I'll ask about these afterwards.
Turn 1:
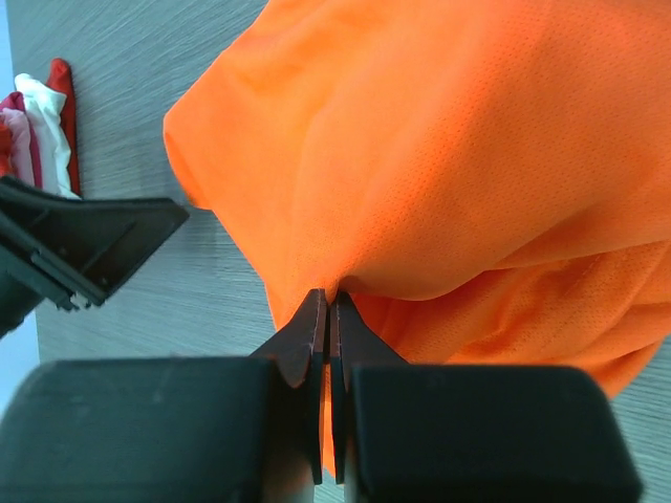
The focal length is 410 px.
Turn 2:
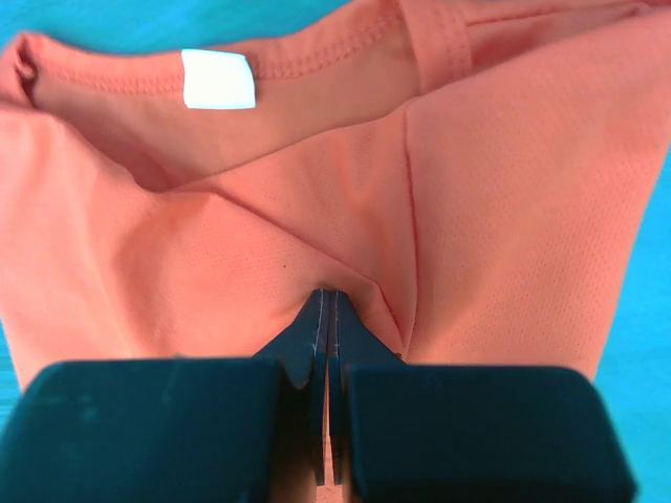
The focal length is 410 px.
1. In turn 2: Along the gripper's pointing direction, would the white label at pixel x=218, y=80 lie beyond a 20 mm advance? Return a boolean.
true
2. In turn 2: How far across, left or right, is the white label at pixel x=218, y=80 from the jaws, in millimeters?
36 mm to the left
